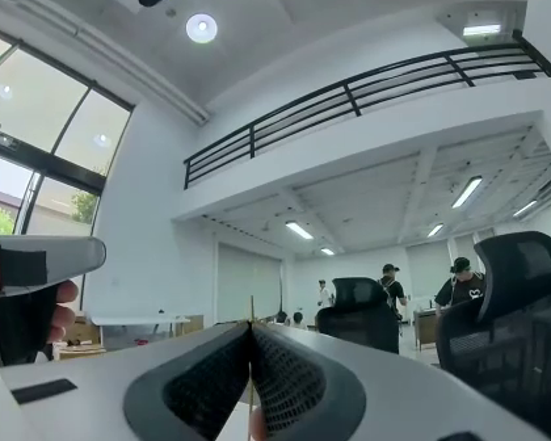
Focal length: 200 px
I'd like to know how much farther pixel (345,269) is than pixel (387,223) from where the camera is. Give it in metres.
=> 1.90 m.
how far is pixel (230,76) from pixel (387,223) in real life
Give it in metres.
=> 4.55 m.
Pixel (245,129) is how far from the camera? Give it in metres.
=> 2.91 m.
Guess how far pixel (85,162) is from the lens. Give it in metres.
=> 2.08 m.
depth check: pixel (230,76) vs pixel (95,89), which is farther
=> Pixel (230,76).
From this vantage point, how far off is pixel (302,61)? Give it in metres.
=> 2.93 m.
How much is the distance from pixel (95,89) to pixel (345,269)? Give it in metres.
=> 7.60 m.
